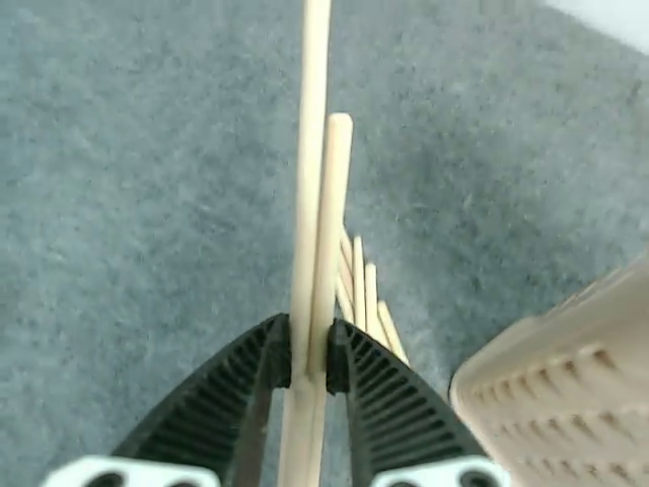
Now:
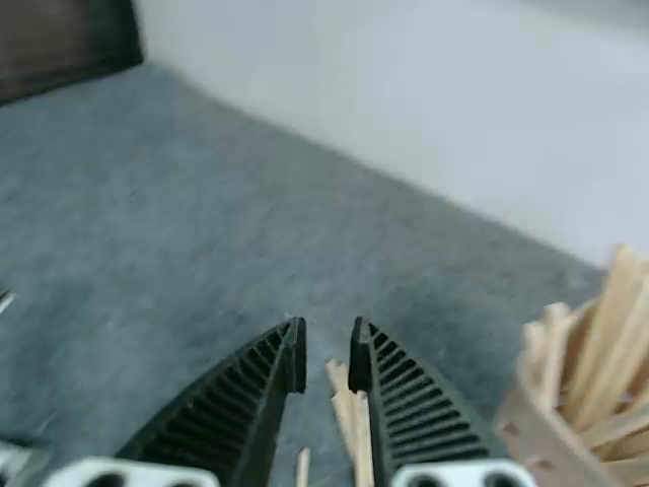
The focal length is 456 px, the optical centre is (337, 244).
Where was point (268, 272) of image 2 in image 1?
[239, 91]
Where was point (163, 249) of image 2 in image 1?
[94, 59]
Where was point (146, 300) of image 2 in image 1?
[78, 135]
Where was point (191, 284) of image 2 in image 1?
[135, 111]
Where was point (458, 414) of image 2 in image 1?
on the gripper
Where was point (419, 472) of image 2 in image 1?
on the gripper
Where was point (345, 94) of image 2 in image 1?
out of view
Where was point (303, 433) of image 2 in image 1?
hidden
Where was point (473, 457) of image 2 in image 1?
on the gripper
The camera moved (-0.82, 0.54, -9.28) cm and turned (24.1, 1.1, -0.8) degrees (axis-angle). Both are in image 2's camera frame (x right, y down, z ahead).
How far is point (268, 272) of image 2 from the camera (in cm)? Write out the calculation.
Same point in image 1: (239, 91)
Lens distortion: small
Without the rotation = (239, 91) rotated by (-24.1, -1.1, 0.8) degrees = (235, 287)
Shift in x = 235 − 268 = -33 px
Pixels from centre = 235 − 337 = -102 px
Depth = (focal length × move right − pixels from centre × move ahead) / shift = (456 × (-0.82) − (-102) × (-9.28)) / (-33) = (-373.92 − 946.56) / (-33) = -1320.48 / (-33) = 40.0 cm
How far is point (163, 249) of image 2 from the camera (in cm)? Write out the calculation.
Same point in image 1: (94, 59)
Lens distortion: small
Without the rotation = (94, 59) rotated by (-24.1, -1.1, 0.8) degrees = (102, 256)
Shift in x = 102 − 163 = -61 px
Pixels from centre = 102 − 337 = -235 px
Depth = (focal length × move right − pixels from centre × move ahead) / shift = (456 × (-0.82) − (-235) × (-9.28)) / (-61) = (-373.92 − 2180.8) / (-61) = -2554.72 / (-61) = 41.9 cm
